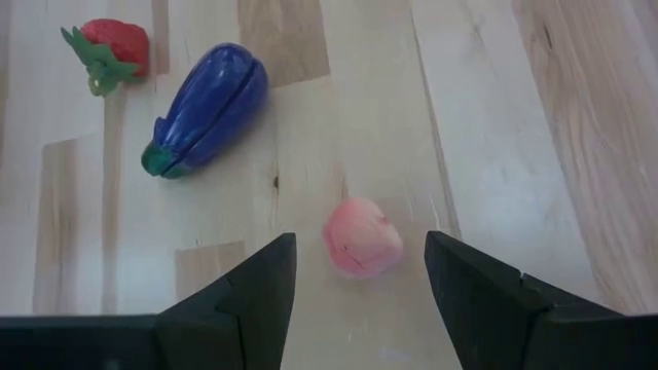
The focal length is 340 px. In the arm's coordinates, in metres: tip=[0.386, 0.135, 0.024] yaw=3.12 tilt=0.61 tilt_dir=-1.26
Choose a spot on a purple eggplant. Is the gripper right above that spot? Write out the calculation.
Purple eggplant: pixel (204, 108)
Spot straight below the gripper: (369, 245)
Offset right in the picture ≈ -0.069 m
Offset up in the picture ≈ 0.059 m
Picture right, in the arm's axes = (cos(yaw), sin(yaw)) = (cos(3.12), sin(3.12)) = (-1.000, 0.022)
Picture up, in the arm's axes = (-sin(yaw), cos(yaw)) = (-0.022, -1.000)
Move = offset right × picture right + offset up × picture up = -0.069 × (-1.000, 0.022) + 0.059 × (-0.022, -1.000) = (0.068, -0.061) m
Target = tip + move = (0.386, 0.135) + (0.068, -0.061) = (0.454, 0.074) m
Distance to move = √(0.068² + (-0.061)²) = 0.091 m
Lined up (within 0.02 m)? 0.091 ≥ 0.02, so no
